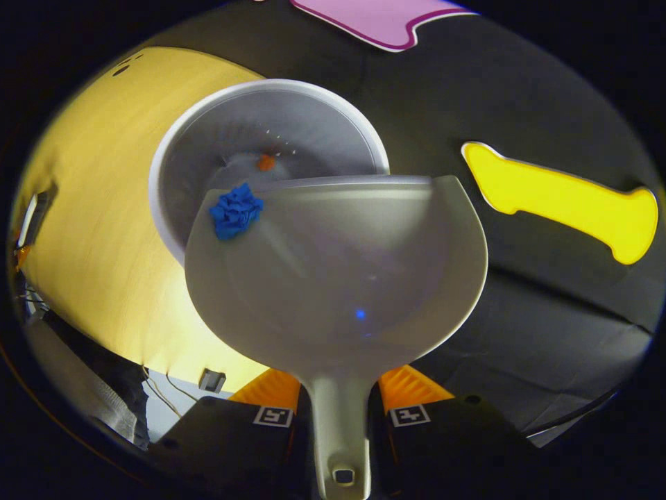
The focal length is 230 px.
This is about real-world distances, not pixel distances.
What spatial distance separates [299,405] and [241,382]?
50.1cm

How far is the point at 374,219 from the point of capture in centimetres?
17.7

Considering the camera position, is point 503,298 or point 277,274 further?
point 503,298

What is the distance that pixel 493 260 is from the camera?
0.446 metres

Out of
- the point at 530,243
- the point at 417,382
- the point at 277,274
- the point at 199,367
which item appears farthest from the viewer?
the point at 199,367

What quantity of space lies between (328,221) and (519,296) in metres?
0.543

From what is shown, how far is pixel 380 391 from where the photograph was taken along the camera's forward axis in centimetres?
8.5

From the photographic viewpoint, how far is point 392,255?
0.173m

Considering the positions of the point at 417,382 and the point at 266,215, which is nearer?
the point at 417,382

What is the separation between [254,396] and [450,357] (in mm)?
609

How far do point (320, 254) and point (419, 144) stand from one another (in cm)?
24.4

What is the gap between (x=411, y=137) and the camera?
0.883 feet

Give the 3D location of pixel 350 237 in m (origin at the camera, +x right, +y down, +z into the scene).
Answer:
(0.014, -0.012, 0.178)

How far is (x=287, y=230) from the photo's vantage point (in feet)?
0.596

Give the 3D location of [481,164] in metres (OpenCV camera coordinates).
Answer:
(0.191, -0.128, 0.220)

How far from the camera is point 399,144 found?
30.5 centimetres

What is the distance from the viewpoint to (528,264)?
33.9cm

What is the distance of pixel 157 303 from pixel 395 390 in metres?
0.430

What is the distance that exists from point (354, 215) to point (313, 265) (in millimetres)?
57

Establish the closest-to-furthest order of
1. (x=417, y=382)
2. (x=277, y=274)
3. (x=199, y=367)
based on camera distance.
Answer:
(x=417, y=382)
(x=277, y=274)
(x=199, y=367)

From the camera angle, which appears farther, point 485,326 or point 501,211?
point 485,326

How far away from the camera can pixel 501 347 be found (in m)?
0.412

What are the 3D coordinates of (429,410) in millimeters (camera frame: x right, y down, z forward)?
(37, 70, 58)
